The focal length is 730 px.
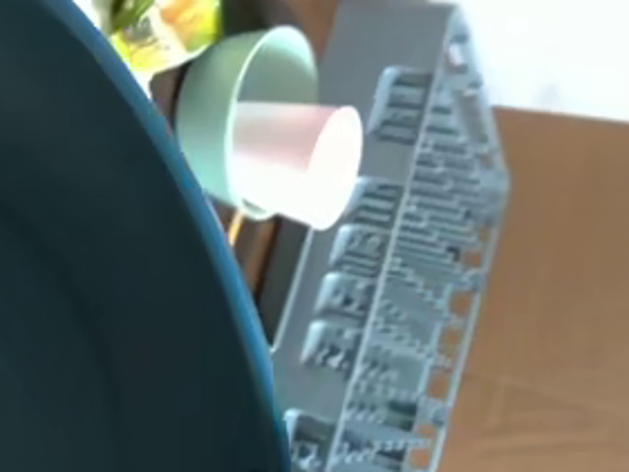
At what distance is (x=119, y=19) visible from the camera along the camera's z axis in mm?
325

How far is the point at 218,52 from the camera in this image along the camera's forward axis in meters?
0.427

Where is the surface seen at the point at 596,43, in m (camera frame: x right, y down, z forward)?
(0.336, -0.230, 0.887)

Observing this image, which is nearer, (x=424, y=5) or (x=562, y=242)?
(x=424, y=5)

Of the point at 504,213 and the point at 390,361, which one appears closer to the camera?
the point at 390,361

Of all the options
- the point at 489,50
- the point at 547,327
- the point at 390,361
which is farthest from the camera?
the point at 547,327

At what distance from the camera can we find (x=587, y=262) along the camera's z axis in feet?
3.482

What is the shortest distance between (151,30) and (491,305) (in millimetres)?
828

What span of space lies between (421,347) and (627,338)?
1.034ft

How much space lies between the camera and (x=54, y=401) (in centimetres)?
13.4

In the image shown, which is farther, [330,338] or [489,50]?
[489,50]

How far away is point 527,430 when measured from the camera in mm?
1036

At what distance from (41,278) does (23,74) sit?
3.9cm

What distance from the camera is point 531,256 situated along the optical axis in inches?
42.84

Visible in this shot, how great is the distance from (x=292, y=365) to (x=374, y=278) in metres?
0.093

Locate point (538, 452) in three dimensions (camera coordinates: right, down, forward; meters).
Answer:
(0.312, 0.304, 1.025)

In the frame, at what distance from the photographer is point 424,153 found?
2.578ft

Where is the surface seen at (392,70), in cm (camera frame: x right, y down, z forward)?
(6.3, -13.4, 59.7)

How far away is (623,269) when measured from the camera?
1044 millimetres

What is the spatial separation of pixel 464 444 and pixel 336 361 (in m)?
0.576

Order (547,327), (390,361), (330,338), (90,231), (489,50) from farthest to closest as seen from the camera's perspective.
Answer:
(547,327) → (489,50) → (390,361) → (330,338) → (90,231)

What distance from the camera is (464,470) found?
1.049 metres

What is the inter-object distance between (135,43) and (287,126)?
0.371 feet
